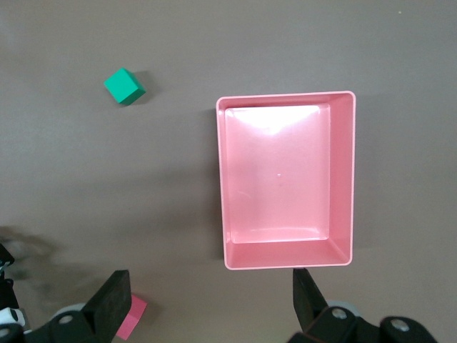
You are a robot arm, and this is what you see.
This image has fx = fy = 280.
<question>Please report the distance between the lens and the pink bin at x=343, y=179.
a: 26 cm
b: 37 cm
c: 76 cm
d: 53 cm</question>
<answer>d</answer>
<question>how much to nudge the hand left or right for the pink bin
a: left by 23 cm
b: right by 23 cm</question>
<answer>b</answer>
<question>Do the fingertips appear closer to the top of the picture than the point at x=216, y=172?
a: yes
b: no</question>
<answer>b</answer>
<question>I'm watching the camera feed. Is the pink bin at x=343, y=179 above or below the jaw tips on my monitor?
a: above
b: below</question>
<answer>a</answer>
